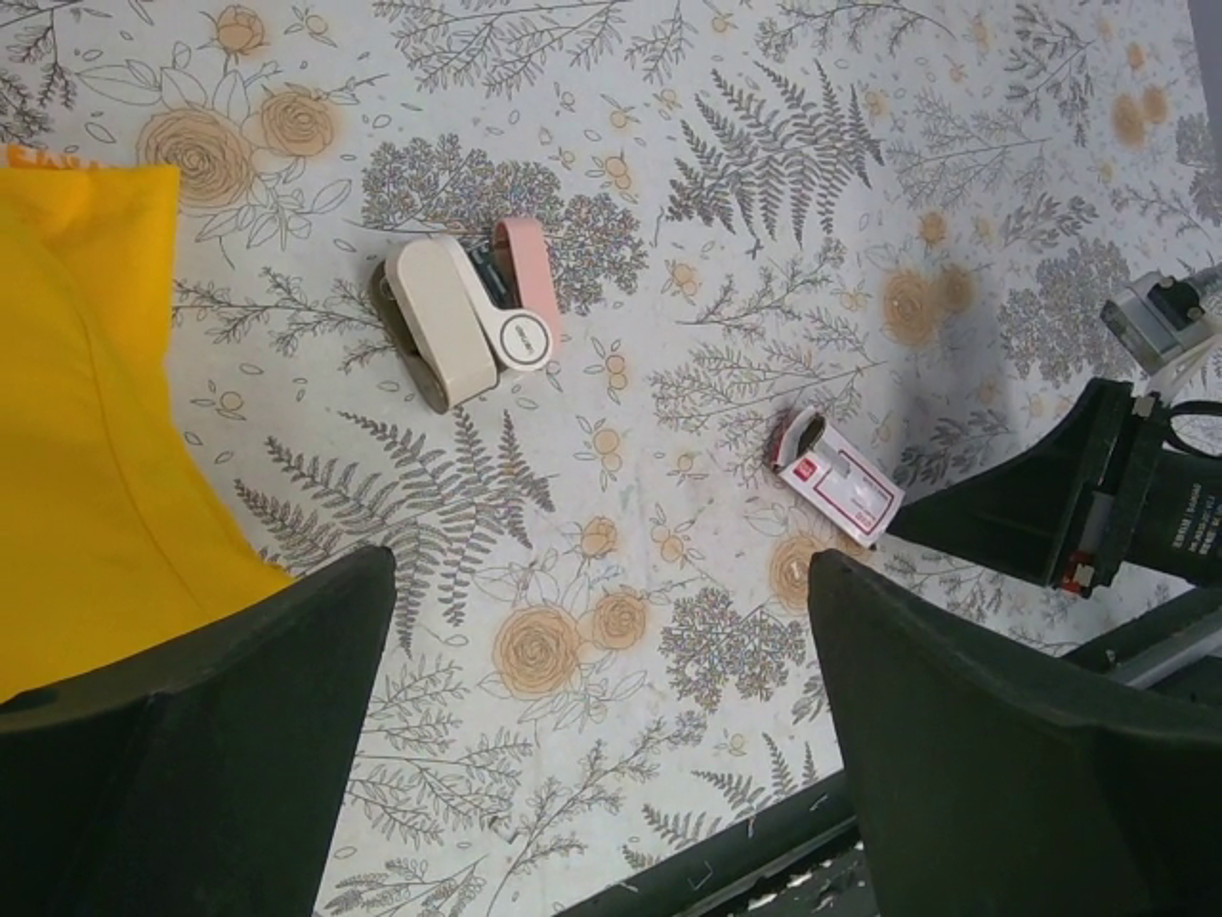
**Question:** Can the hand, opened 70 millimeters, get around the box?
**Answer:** Yep.

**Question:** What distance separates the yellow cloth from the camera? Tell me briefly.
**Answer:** The yellow cloth sits about 193 millimeters away.

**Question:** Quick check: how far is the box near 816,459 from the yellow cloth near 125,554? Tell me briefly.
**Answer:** That's roughly 295 millimeters.

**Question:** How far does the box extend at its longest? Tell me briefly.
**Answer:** I make the box about 77 millimeters.

